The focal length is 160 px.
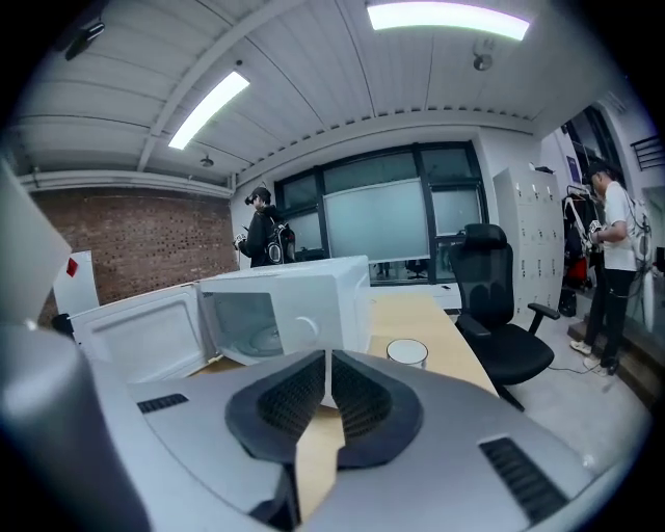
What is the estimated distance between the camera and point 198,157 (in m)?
1.79

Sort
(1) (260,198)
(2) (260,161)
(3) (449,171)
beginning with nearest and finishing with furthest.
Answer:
1. (1) (260,198)
2. (3) (449,171)
3. (2) (260,161)

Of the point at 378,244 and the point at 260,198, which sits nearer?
the point at 260,198

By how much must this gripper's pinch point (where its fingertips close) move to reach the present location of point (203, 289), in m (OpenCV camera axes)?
(-0.327, -0.008, 0.250)

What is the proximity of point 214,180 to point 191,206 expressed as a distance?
784mm

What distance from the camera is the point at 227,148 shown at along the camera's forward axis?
1.84 m

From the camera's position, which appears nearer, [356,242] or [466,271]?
[466,271]

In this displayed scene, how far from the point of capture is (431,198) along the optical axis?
205.7 centimetres

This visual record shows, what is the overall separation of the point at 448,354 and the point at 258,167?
351.3 centimetres

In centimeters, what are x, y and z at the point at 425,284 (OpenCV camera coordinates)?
(158.8, 19.4, 234.7)

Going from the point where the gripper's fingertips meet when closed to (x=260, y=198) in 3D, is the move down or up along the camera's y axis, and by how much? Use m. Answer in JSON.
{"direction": "up", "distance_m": 0.773}

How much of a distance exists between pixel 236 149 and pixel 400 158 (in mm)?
2683

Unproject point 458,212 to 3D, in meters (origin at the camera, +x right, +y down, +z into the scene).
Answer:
(2.015, -0.928, 1.954)

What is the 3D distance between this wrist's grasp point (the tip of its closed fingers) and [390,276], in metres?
2.73

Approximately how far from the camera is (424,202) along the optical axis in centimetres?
210.9

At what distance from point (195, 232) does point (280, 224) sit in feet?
7.54

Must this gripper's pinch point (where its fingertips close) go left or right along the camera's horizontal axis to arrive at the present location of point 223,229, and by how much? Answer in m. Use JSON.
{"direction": "left", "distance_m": 2.207}

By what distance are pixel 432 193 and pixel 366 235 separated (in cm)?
126.8

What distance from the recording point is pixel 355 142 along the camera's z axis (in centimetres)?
198.0

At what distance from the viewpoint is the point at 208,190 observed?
2.33 metres

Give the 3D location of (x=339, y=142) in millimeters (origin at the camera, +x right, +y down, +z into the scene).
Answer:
(167, -2007, 2044)

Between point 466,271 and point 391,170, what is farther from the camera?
point 391,170

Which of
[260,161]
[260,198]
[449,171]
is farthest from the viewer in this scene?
[260,161]

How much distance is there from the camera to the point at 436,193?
6.639ft

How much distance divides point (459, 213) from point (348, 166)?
6.576ft

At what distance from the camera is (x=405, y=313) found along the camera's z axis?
25.15 inches

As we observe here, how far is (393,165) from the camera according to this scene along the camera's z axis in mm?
2233
